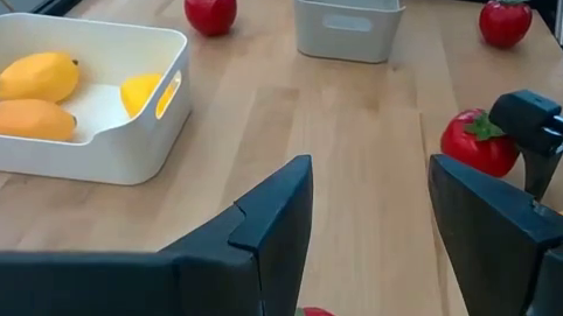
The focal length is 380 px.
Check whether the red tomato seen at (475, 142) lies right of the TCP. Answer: Yes
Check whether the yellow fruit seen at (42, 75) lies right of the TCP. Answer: No
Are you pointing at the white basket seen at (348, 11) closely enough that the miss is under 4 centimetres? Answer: Yes
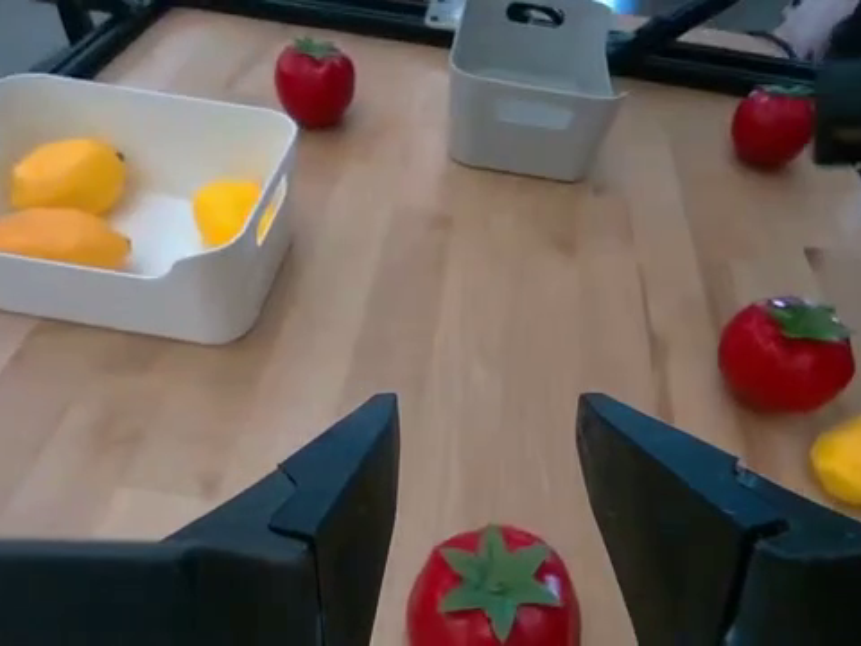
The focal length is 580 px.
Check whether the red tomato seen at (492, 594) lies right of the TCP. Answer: Yes
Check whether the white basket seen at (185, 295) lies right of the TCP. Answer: No
